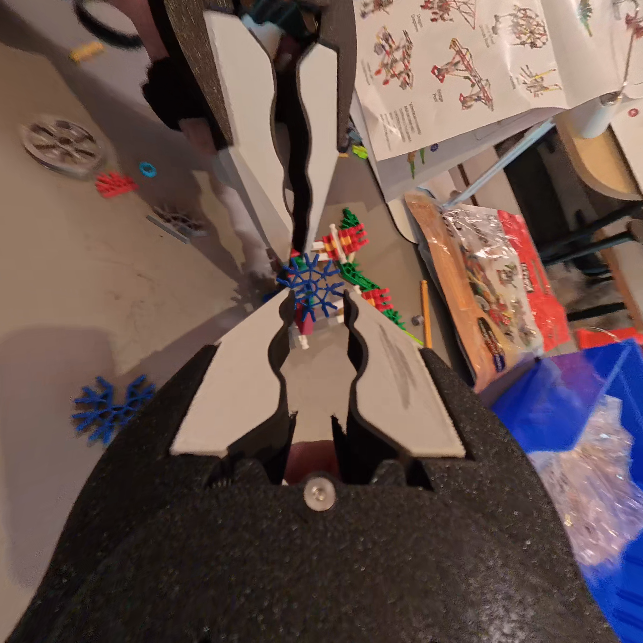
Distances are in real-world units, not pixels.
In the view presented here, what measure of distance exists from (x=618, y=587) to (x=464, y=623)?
16.64 inches

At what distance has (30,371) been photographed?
0.138m

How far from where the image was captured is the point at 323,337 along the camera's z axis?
0.763 feet

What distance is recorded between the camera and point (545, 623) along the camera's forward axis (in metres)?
0.038

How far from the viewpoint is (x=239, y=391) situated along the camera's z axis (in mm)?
77

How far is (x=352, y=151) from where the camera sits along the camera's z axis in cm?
31.5

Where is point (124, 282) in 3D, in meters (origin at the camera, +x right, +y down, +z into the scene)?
(-0.124, -0.025, 0.169)

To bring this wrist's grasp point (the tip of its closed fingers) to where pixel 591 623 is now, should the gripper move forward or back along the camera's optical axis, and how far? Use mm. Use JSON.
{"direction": "back", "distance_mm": 112}

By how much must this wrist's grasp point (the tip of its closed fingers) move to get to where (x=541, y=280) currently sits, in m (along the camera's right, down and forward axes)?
(0.400, -0.059, 0.340)

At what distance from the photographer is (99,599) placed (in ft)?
0.129

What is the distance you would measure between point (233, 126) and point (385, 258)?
215mm

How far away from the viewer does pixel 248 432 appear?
0.217 feet

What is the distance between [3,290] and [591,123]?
1.290 ft

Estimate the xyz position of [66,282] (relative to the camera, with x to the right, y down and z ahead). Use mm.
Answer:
(-146, -22, 155)

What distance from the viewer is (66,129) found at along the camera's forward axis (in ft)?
0.566

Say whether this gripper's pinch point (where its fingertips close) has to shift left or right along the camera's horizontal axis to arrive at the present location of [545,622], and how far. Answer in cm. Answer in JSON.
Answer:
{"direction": "right", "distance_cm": 3.1}

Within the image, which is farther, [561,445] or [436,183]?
[436,183]

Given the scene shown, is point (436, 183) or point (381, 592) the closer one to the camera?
point (381, 592)

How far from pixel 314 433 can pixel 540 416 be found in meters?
0.214

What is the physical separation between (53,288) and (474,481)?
212 mm

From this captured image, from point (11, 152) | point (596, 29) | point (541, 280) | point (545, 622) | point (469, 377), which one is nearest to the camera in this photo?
point (545, 622)

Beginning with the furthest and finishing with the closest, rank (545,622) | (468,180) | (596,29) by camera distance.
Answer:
(468,180)
(596,29)
(545,622)

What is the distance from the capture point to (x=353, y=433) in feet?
0.244

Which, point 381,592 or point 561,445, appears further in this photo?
point 561,445

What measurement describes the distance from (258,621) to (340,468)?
0.162 m

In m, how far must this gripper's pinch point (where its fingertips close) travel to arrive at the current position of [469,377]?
0.257

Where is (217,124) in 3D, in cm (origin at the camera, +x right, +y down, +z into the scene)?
(-4.2, -8.0, 10.9)
